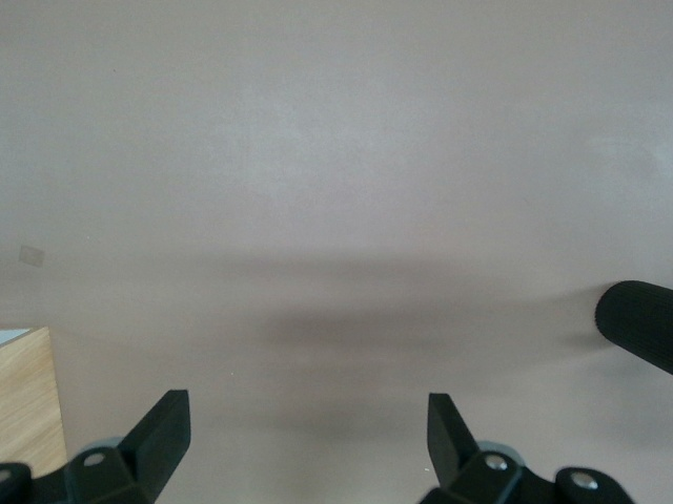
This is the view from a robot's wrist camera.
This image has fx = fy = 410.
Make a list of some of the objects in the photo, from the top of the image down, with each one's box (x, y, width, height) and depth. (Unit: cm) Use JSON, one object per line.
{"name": "black cylinder", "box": [595, 280, 78, 94], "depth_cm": 49.1}
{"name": "light wooden box", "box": [0, 328, 67, 150], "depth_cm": 50.8}

